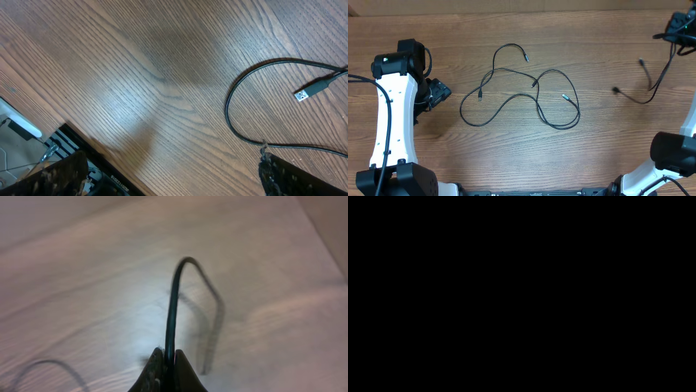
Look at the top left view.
Is the silver-tipped plug at column 303, row 95 less than 10cm from where the fingers end? No.
